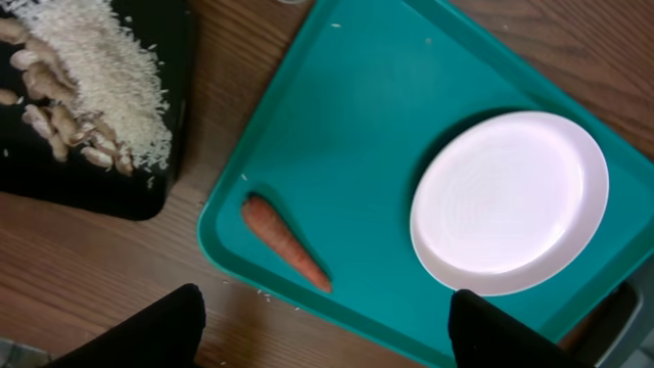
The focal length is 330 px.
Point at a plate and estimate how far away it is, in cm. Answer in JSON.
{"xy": [512, 197], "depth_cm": 32.3}
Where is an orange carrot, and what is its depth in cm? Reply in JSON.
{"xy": [264, 221], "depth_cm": 29.1}
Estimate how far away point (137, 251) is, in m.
0.329
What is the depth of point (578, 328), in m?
0.394
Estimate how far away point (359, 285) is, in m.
0.353
